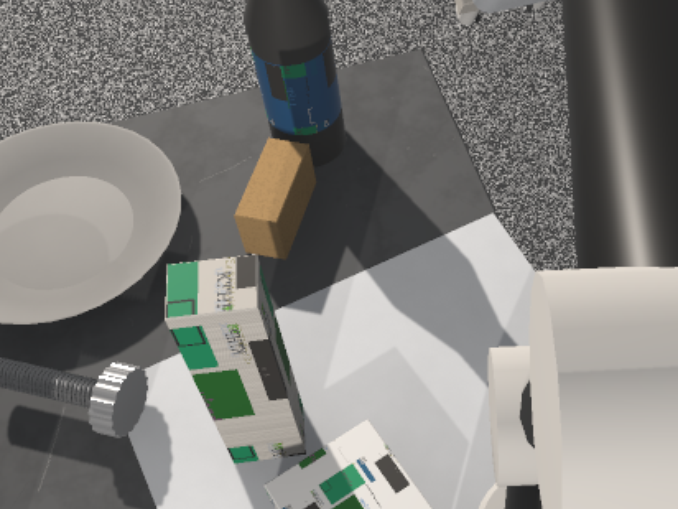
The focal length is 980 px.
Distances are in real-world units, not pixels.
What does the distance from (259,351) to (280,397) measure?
5.7 cm

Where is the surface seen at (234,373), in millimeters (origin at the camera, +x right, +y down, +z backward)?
(-58, 67, -572)

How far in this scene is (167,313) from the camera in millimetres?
522

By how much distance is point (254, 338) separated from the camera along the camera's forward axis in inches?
21.36

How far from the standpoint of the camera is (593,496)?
0.201m

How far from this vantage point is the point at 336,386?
69.8 centimetres

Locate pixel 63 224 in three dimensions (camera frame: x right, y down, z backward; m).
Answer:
(-0.212, -0.023, -0.801)

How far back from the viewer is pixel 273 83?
0.741 metres

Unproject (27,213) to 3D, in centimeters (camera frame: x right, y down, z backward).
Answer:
(-24.1, -3.2, -81.1)

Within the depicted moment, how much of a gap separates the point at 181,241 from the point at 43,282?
0.103 m

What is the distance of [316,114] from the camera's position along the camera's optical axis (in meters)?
0.767

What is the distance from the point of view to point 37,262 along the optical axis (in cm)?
78.2

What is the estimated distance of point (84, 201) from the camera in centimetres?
81.2

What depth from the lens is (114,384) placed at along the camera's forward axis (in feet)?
2.179
